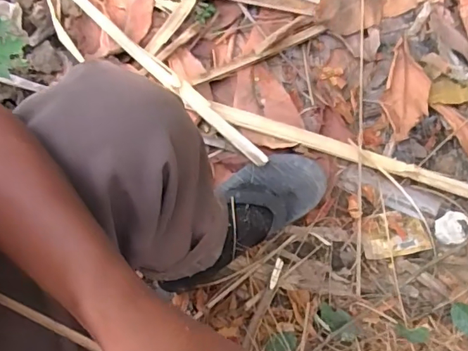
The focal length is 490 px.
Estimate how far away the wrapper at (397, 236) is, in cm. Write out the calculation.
Endpoints: (360, 237), (432, 237)
True span ≈ 11.7 cm
Apparent span = 432 − 360 = 72 px
Depth = focal length × true span / apparent span = 490 × 11.7 / 72 = 79.6 cm
